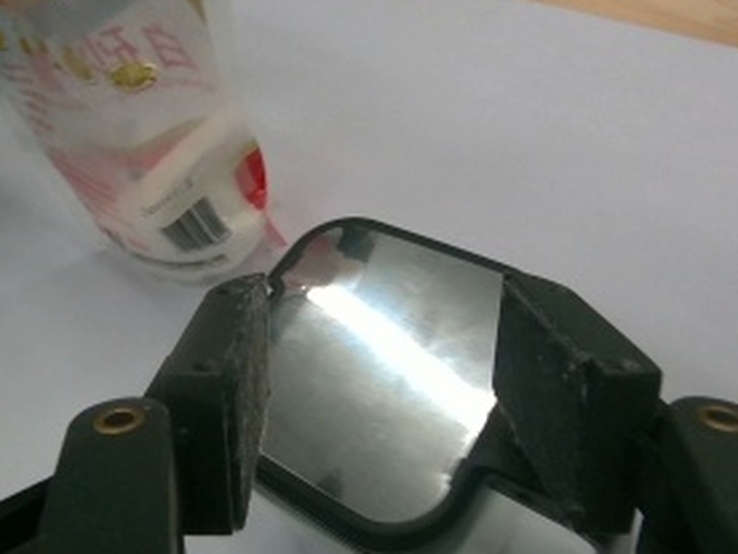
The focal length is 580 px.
(1) Which sits closer to the camera, pixel (338, 475) or pixel (589, 469), in this frame?
Solution: Pixel (589, 469).
(2) Need depth of pixel (461, 541) from the camera.
Solution: 116 millimeters.
(3) Roughly how far is pixel (471, 153) from pixel (17, 78) in the actual scene?
Solution: 206 millimeters.
(4) What's the depth to pixel (236, 113)?
Solution: 230 millimeters.
